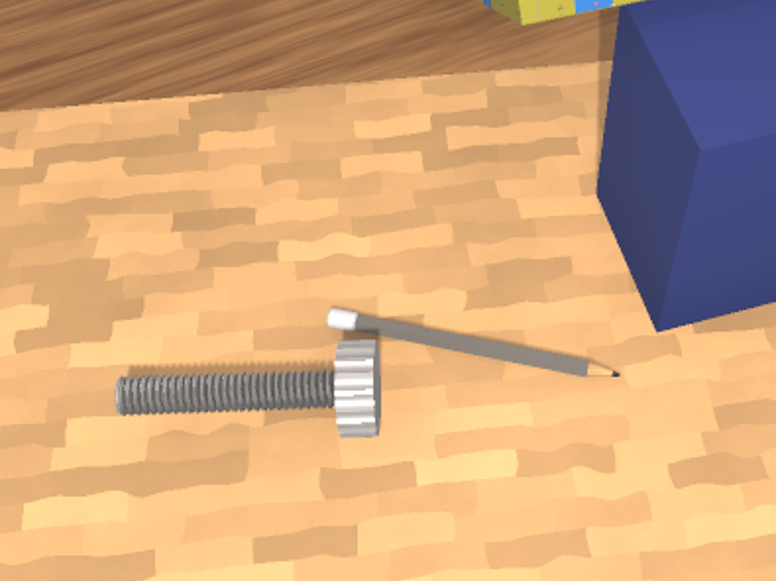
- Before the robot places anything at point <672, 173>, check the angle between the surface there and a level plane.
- 90°
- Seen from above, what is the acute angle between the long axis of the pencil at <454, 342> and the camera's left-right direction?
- 16°
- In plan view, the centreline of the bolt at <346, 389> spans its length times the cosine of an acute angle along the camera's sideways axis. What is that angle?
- 1°
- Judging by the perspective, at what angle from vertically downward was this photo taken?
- 33°
